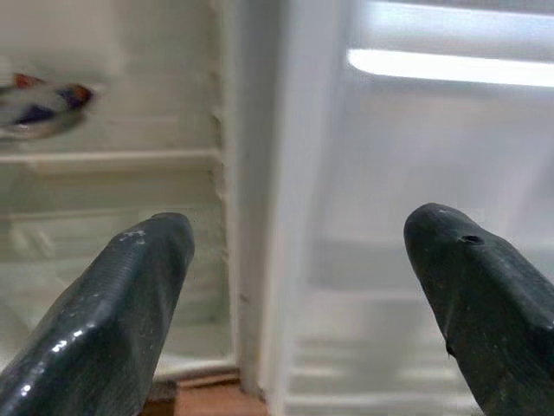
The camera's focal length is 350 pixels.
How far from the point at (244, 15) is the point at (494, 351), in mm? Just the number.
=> 248
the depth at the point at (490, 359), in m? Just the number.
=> 0.067
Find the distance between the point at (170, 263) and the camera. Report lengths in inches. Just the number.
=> 3.2
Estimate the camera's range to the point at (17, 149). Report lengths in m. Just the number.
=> 0.430
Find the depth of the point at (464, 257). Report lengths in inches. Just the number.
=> 3.0
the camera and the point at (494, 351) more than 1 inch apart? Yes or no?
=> Yes.
